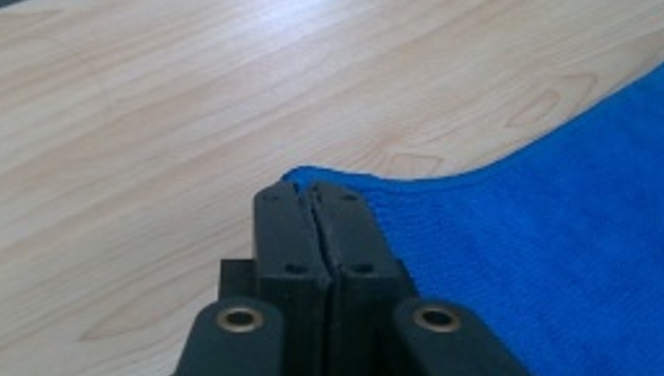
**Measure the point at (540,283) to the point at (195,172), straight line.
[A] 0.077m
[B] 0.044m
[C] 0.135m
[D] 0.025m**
C

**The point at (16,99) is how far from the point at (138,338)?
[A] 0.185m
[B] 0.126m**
B

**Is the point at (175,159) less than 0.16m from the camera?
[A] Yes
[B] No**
B

